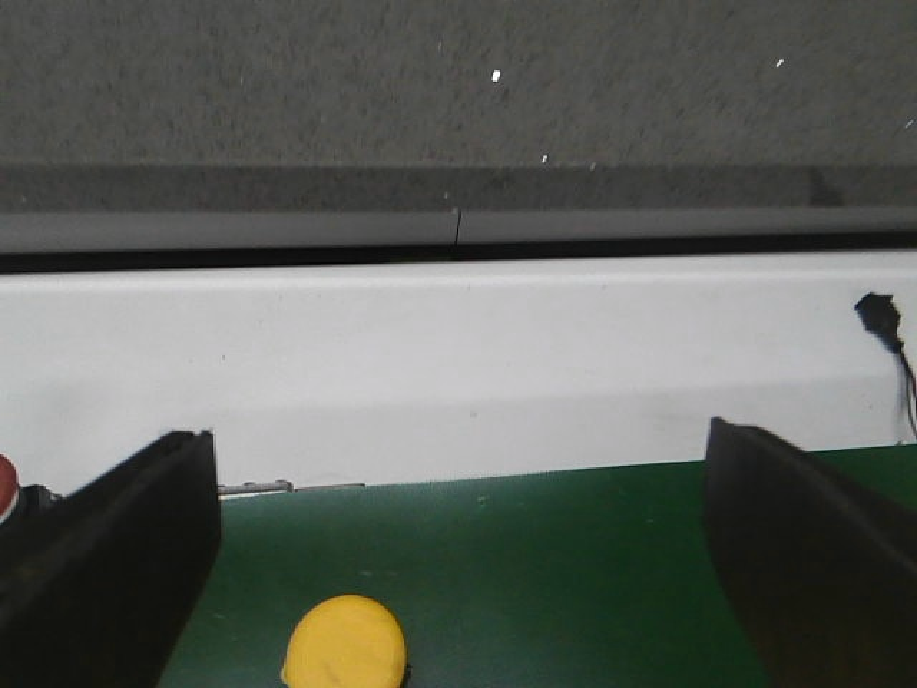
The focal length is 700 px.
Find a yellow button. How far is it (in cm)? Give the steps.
Position in the image: (348, 641)
Endpoints: (290, 641), (404, 641)
Span in pixels = 404 - 290 = 114 px
Physical span: about 4.3 cm
Depth = focal length * physical span / span in pixels = 700 * 4.3 / 114 = 26.4 cm
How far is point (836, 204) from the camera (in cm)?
48.1
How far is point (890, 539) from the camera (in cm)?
7.6
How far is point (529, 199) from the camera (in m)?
0.45
